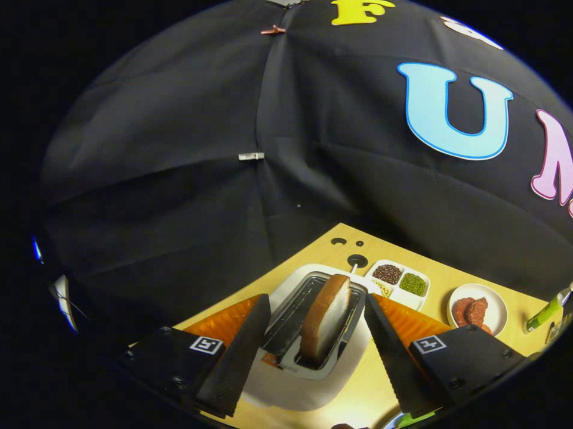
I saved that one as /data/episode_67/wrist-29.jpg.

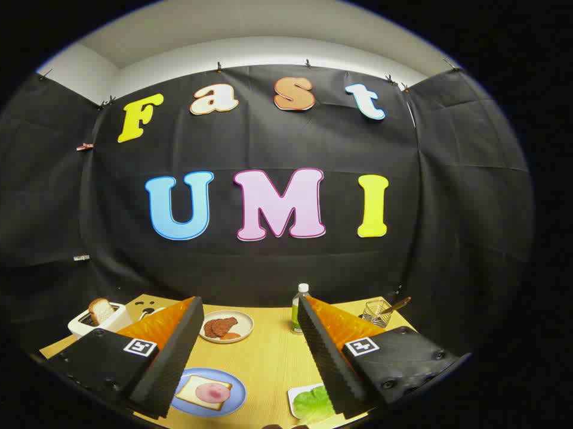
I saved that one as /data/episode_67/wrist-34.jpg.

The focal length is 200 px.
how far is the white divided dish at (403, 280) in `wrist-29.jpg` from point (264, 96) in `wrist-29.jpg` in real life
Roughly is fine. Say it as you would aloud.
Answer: Thirty-two inches
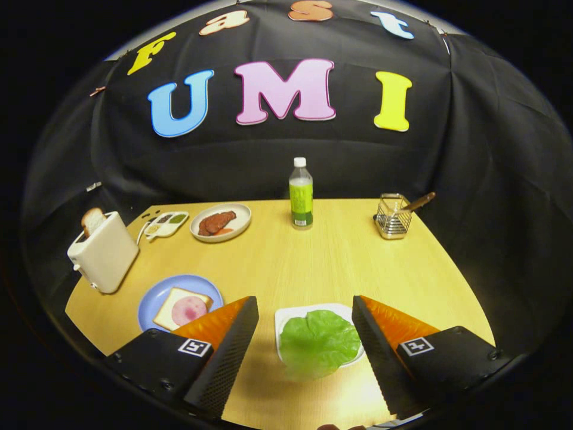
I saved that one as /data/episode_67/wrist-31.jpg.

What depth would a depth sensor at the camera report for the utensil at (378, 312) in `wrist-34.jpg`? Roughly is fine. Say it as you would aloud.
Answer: Twenty inches
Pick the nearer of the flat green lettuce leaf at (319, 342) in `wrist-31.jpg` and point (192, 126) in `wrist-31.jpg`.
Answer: The flat green lettuce leaf at (319, 342) in `wrist-31.jpg`
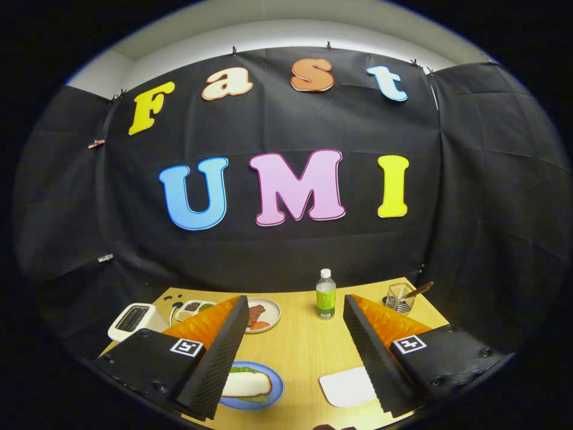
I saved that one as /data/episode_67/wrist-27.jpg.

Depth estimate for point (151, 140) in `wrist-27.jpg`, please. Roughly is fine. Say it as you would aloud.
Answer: Twenty-seven inches
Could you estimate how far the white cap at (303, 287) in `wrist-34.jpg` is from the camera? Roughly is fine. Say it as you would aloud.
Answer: Twenty inches
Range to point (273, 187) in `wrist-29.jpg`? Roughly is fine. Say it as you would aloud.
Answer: Thirty inches
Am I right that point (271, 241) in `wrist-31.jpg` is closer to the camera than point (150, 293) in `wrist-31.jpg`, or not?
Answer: Nope
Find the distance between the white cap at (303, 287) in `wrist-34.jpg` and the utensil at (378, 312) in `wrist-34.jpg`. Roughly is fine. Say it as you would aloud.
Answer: Twelve inches
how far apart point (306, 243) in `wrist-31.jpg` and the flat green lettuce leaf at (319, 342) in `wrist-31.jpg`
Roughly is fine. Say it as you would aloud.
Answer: Eleven inches
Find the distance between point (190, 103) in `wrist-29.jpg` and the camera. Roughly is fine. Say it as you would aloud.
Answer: Eighteen inches
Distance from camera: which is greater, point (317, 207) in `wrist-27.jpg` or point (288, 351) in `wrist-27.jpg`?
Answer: Point (317, 207) in `wrist-27.jpg`
